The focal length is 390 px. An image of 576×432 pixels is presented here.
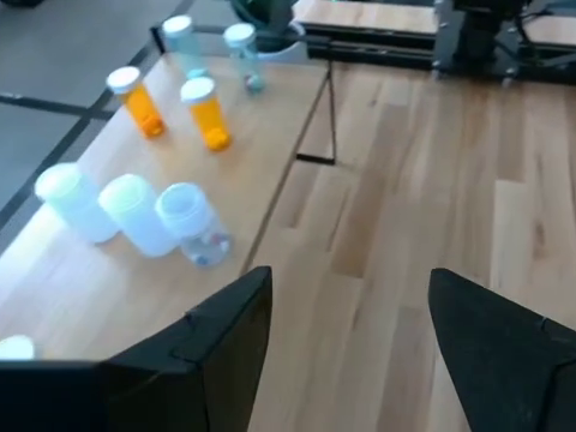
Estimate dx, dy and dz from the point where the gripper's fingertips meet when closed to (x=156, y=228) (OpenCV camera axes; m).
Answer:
(-0.108, -0.011, 0.163)

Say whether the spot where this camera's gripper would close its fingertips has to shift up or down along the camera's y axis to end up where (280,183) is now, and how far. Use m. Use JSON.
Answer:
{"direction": "up", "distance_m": 0.047}

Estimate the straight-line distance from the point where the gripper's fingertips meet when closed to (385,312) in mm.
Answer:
312

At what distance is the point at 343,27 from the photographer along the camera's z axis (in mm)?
667

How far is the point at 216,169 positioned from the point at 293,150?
0.069m

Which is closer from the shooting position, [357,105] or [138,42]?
[357,105]

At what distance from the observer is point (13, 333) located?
285 millimetres

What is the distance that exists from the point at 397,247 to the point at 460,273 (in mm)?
73

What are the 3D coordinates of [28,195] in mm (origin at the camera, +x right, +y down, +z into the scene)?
(-1139, -92, 1808)

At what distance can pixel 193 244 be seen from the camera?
0.270 meters

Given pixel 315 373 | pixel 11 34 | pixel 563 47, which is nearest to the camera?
pixel 315 373

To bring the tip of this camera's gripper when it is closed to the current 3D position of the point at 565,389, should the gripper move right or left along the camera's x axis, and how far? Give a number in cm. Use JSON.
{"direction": "right", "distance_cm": 2.0}

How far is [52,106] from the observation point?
216.7 centimetres

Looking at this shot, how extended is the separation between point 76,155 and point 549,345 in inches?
84.28

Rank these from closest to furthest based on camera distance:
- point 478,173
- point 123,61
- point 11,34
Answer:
point 478,173 < point 123,61 < point 11,34

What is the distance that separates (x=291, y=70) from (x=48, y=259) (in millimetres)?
281

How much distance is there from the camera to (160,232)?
276 millimetres

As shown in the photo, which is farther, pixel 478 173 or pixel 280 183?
pixel 478 173

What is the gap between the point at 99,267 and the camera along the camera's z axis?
0.305 m

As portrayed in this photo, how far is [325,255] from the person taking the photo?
1.468ft

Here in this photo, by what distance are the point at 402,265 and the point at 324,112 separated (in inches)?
10.77

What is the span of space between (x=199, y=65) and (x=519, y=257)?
0.401 m

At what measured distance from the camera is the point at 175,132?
0.380m

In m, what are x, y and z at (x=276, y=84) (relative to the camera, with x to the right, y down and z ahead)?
(-0.011, -0.133, 0.398)

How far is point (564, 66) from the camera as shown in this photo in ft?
1.723

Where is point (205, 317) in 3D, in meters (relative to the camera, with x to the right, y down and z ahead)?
(-0.015, 0.019, 0.075)

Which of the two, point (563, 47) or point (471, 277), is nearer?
point (471, 277)
